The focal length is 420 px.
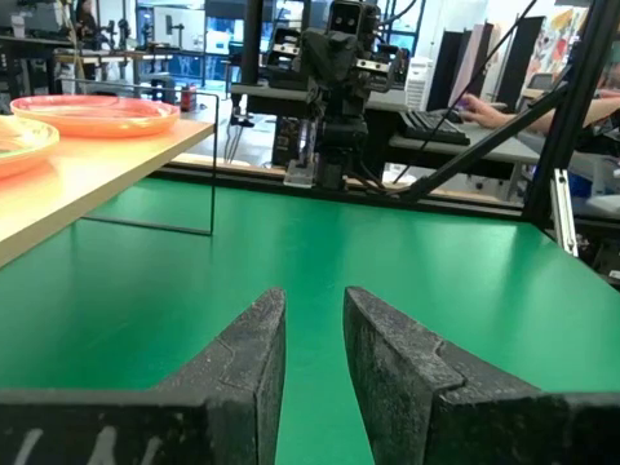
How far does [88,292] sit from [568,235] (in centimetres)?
68.7

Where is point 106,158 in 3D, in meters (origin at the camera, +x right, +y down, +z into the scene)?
(-0.158, -0.058, 0.312)

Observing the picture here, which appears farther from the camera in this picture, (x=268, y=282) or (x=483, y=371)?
(x=268, y=282)

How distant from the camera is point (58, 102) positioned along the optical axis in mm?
427

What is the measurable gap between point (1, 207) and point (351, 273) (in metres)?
0.382

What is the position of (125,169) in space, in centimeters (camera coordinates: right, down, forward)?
(-13.4, -4.5, 29.3)

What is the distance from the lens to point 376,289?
0.487m

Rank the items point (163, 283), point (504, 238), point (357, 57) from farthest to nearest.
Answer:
point (504, 238) → point (357, 57) → point (163, 283)

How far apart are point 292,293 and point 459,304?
0.189 meters

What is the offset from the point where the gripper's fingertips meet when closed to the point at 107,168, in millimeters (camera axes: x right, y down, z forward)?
(-147, -66, 180)

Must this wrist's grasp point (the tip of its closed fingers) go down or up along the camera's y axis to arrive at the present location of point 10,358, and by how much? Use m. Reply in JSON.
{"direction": "down", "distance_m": 0.079}

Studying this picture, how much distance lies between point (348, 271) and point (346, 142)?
285mm

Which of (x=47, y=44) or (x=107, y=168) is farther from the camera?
(x=47, y=44)

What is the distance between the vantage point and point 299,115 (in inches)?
44.10

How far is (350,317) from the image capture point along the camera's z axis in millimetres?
97

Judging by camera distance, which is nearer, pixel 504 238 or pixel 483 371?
pixel 483 371

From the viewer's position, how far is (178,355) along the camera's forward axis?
0.339 m

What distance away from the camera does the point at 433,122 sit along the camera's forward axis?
1243 mm

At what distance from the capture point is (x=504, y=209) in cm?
82.1

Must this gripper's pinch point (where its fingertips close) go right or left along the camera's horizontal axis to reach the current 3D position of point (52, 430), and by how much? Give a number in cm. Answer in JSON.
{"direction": "left", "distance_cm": 2.3}

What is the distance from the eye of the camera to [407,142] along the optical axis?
3.637 feet

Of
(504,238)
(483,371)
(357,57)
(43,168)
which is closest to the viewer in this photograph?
(483,371)

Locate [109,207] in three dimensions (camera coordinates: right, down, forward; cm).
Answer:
(-30.5, -3.8, 61.1)

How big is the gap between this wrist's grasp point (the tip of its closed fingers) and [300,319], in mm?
308

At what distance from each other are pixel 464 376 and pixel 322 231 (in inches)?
22.31

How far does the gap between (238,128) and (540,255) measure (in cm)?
92.5

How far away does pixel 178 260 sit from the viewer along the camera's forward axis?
1.607 feet
